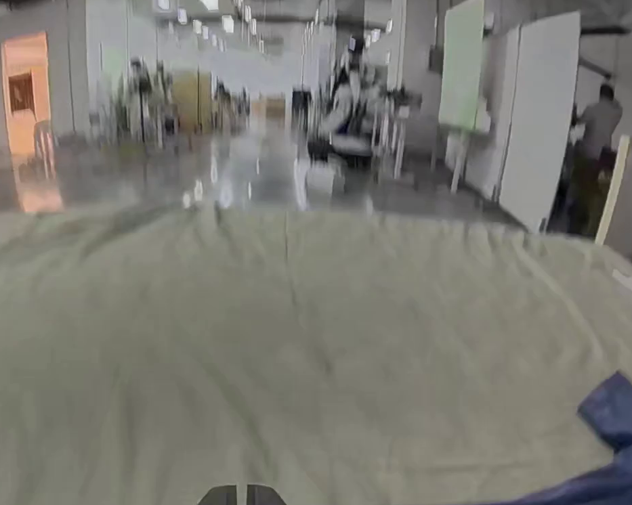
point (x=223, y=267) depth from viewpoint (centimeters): 60.7
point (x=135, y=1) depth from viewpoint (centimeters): 572.8
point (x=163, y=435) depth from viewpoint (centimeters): 28.2
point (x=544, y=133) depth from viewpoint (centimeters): 267.1
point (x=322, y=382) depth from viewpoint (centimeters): 37.9
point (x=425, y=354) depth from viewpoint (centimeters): 45.1
